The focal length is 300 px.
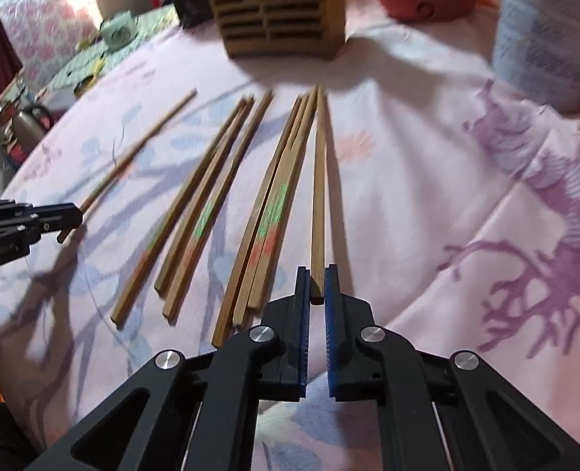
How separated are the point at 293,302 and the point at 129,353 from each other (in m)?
0.120

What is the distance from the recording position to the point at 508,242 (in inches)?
5.63

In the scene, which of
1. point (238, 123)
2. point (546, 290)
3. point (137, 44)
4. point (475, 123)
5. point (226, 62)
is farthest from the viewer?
point (137, 44)

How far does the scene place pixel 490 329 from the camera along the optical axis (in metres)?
0.123

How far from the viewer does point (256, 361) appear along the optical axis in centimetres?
7.7

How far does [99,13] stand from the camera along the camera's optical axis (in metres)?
1.690

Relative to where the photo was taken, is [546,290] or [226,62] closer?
[546,290]

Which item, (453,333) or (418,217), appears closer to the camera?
(453,333)

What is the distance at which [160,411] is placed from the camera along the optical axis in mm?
56

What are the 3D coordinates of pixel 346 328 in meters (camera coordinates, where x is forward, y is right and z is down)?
(0.089, 0.017, 0.029)

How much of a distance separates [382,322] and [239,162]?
5.93 inches

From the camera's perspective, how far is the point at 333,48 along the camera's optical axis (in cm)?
27.2

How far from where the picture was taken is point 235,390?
2.51 inches

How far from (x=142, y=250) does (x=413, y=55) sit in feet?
1.046

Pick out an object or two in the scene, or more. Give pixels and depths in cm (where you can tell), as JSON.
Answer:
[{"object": "tall tin", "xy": [553, 28]}, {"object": "wooden slatted holder", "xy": [276, 6], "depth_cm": 24.8}, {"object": "loose chopsticks", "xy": [261, 212], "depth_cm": 19.0}]

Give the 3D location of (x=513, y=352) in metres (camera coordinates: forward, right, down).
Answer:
(0.112, 0.109, 0.064)

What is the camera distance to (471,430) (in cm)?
4.7

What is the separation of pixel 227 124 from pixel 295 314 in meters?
0.201
